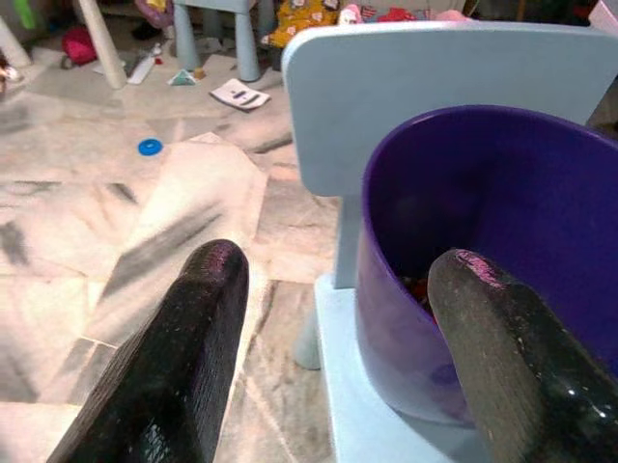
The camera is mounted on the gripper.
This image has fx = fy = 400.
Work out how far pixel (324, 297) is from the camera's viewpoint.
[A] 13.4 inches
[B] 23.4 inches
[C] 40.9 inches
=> B
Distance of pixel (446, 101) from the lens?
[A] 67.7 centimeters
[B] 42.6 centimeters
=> B
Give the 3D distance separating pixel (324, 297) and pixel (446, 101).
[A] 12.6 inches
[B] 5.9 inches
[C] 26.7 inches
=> A
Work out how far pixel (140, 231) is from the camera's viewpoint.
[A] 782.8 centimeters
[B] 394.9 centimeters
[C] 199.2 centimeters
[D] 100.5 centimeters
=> D
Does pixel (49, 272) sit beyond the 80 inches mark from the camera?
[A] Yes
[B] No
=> B
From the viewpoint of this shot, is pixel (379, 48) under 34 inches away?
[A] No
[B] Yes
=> B
